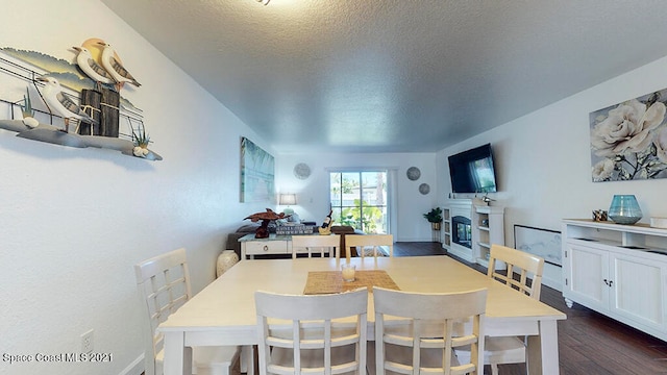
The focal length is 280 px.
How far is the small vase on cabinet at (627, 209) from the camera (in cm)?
255.7
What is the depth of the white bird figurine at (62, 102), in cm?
134.0
